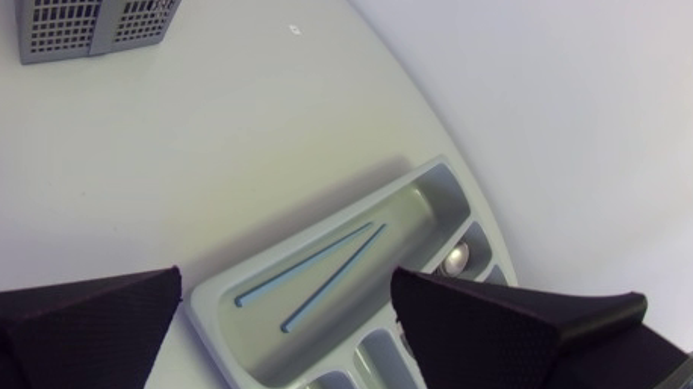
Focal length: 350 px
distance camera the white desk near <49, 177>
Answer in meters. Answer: 0.163 meters
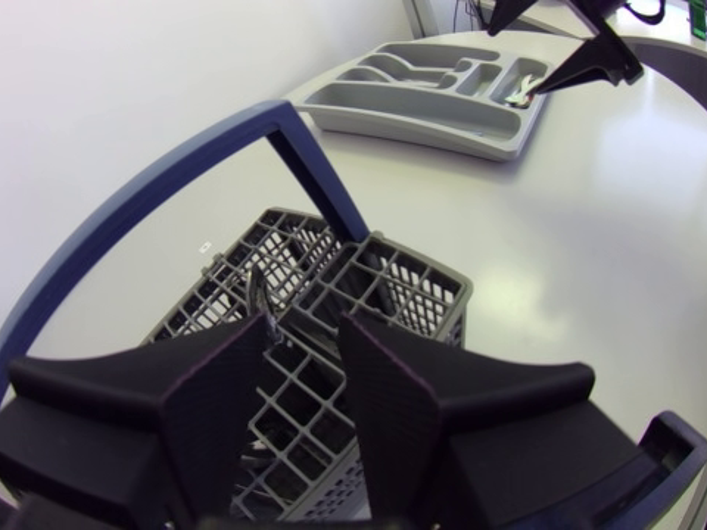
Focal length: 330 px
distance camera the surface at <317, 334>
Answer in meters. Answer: 0.153 meters
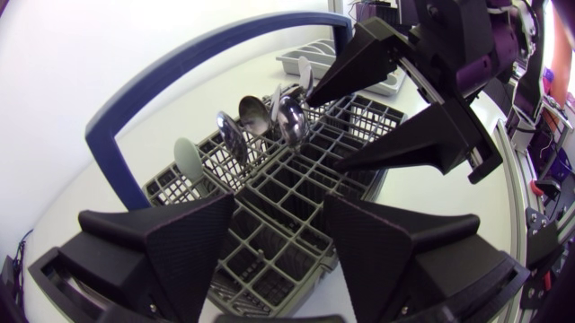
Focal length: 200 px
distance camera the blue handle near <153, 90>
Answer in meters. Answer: 0.059 meters
